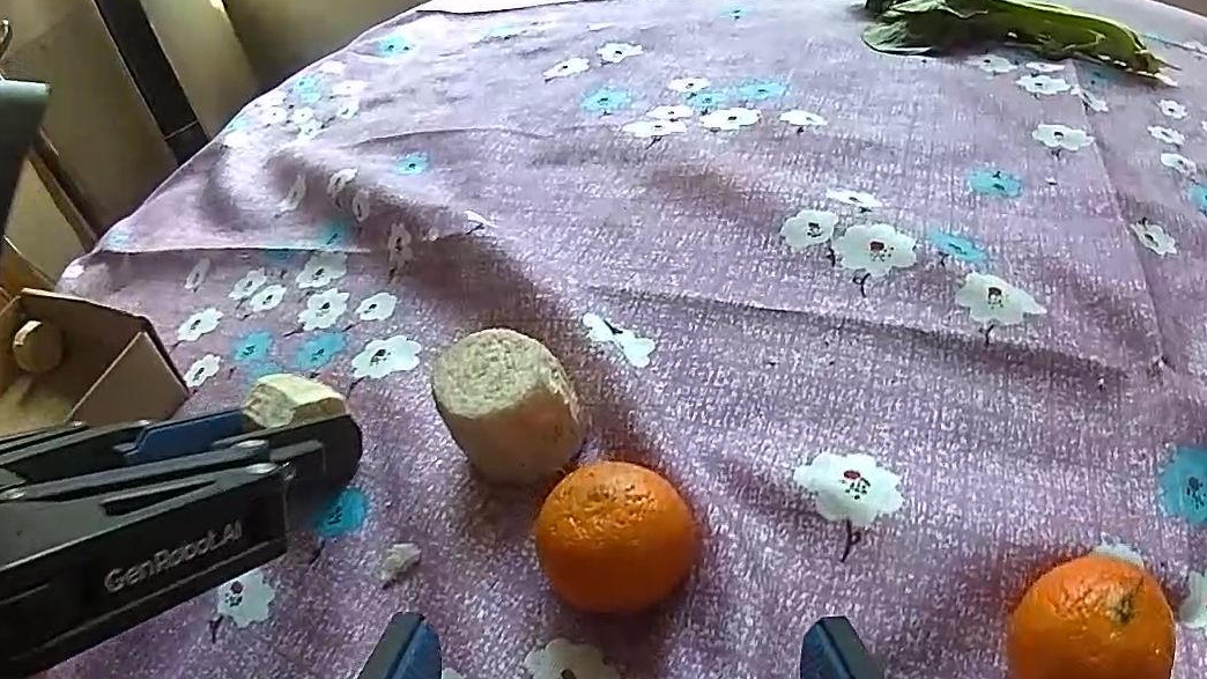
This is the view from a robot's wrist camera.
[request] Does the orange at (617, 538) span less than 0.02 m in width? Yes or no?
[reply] No
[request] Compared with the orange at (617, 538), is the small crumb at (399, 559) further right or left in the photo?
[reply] Left
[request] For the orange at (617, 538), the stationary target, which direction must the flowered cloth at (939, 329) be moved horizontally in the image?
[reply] Left
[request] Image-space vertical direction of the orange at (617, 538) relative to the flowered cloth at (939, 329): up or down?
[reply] Down
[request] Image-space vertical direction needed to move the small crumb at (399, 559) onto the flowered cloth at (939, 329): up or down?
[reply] Up
